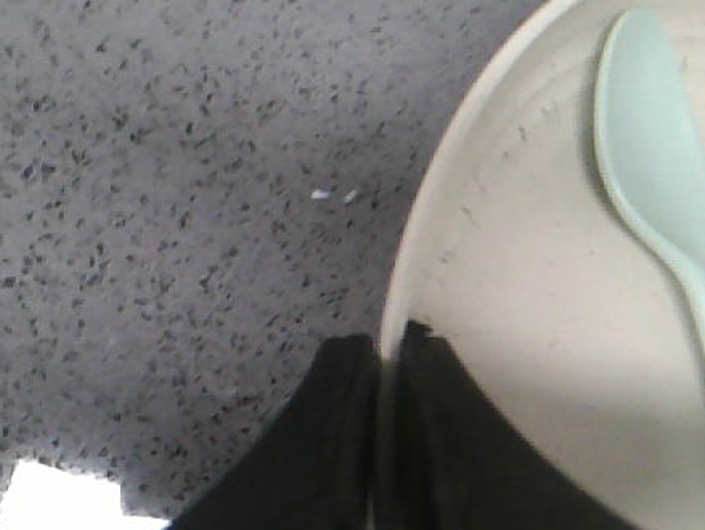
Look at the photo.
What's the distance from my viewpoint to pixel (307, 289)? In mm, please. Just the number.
210
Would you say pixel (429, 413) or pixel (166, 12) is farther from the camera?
pixel (166, 12)
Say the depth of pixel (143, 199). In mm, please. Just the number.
210
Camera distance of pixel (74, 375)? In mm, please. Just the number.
204
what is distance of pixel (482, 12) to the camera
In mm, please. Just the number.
223
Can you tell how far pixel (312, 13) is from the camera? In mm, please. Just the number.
220
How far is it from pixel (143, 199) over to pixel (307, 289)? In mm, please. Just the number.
49
